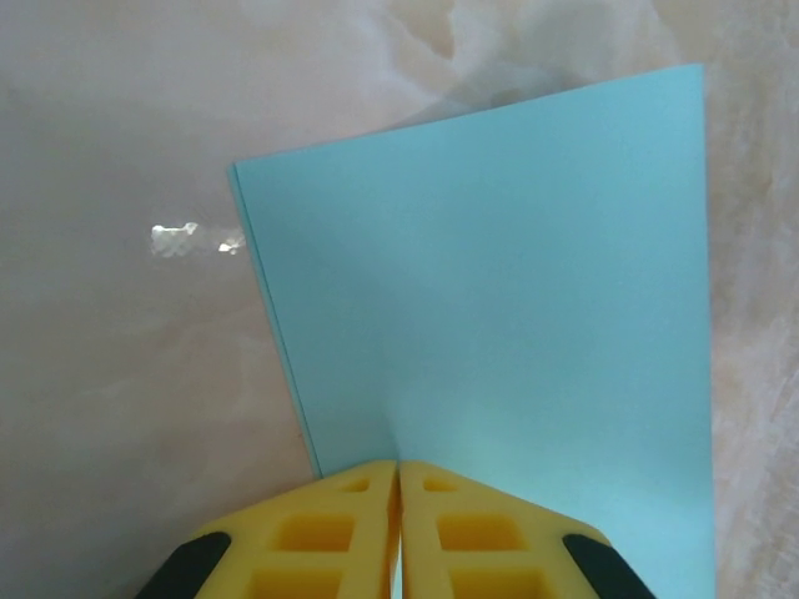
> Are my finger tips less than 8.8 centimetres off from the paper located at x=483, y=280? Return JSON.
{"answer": true}
